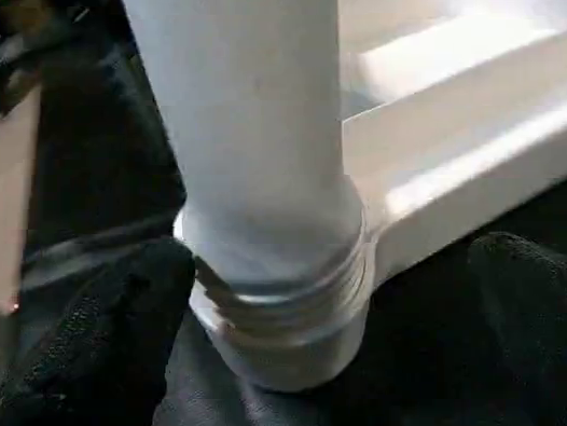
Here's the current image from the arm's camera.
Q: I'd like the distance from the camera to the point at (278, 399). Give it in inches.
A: Estimated at 5.4 inches.
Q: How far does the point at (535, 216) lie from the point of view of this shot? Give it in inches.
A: It's roughly 7.2 inches from the lens.
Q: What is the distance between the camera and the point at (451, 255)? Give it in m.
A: Approximately 0.172 metres.
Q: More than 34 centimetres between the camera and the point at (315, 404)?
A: no
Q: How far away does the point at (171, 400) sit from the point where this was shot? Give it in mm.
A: 141 millimetres or so.
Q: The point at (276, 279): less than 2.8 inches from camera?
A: no
